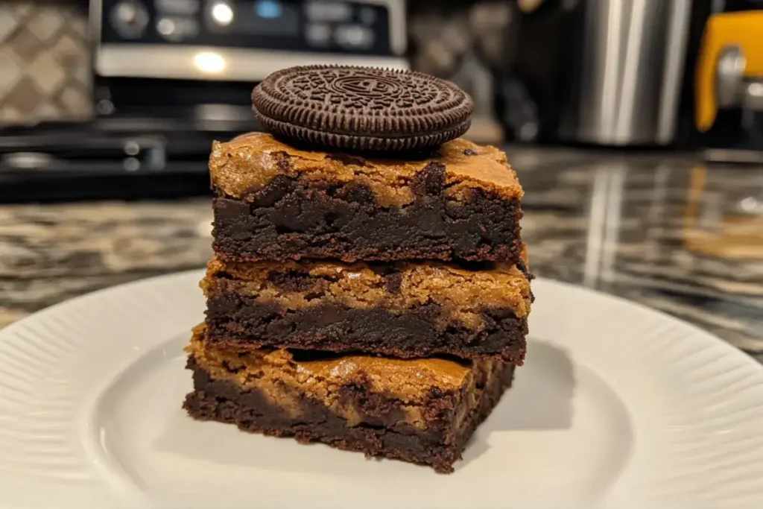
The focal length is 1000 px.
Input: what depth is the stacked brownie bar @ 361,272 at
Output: The depth is 20.7 cm.
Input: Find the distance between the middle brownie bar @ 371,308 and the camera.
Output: Its depth is about 20.8 cm.
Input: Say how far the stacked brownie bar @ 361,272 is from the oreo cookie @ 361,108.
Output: I'd say 3.4 cm.
